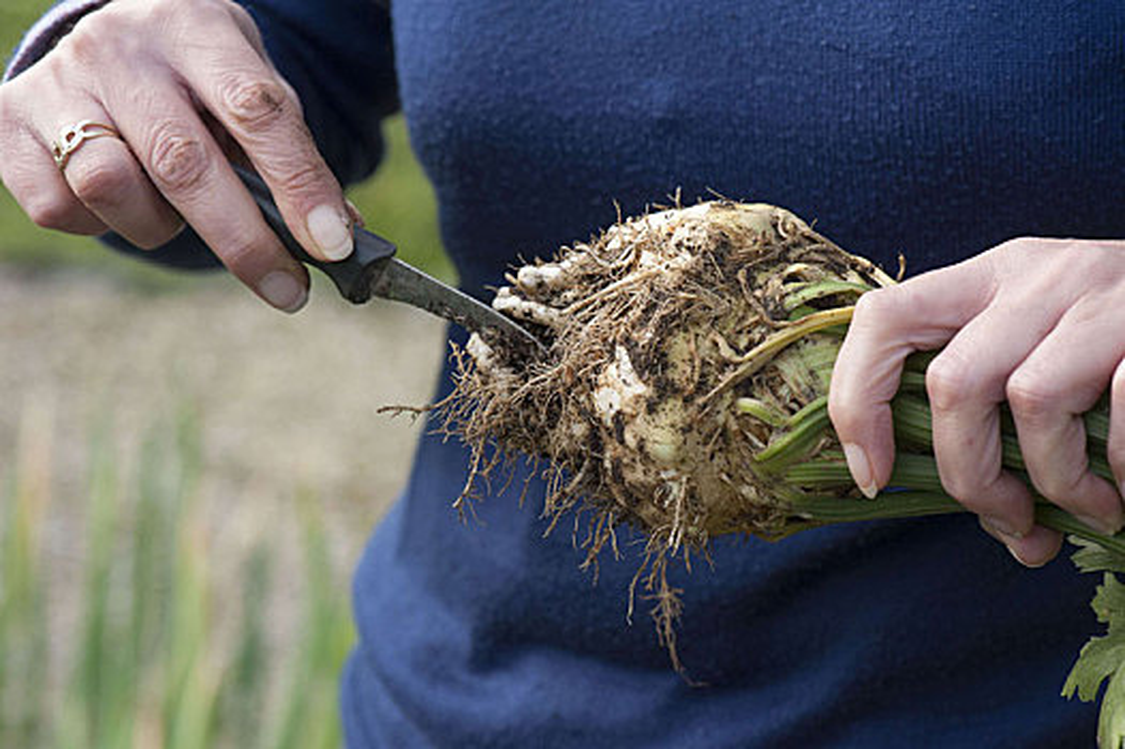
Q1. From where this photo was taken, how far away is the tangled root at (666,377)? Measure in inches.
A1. 24.7 inches.

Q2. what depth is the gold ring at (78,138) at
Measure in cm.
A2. 62.5 centimeters or so.

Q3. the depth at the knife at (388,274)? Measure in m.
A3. Somewhere near 0.647 meters.

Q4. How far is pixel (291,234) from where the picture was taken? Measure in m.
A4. 0.633 meters.

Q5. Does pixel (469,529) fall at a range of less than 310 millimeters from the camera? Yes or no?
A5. no

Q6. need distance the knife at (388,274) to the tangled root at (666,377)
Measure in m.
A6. Around 0.098 meters, point to point.

